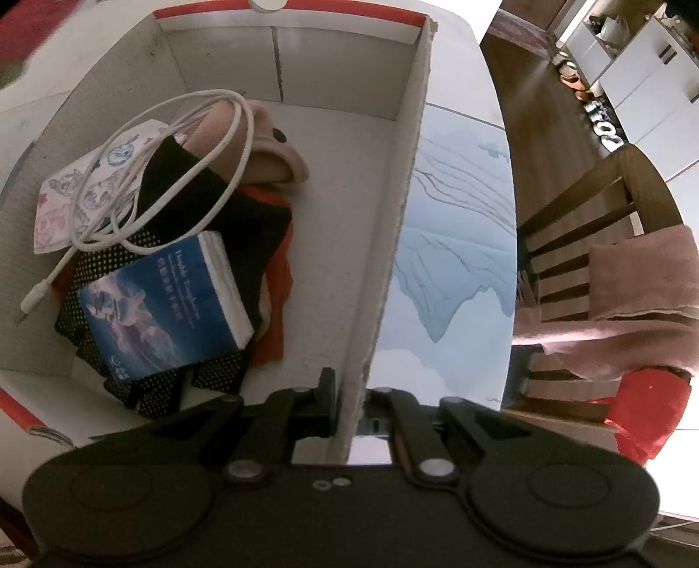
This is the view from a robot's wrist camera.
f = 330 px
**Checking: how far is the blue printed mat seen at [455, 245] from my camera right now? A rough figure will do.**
9 inches

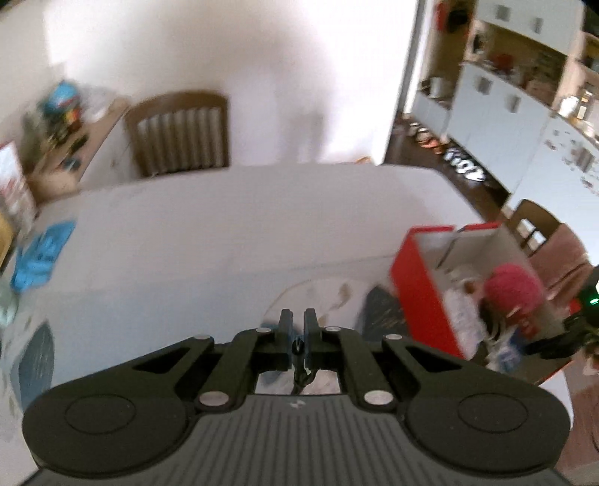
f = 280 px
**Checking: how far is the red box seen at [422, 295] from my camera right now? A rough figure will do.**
14 inches

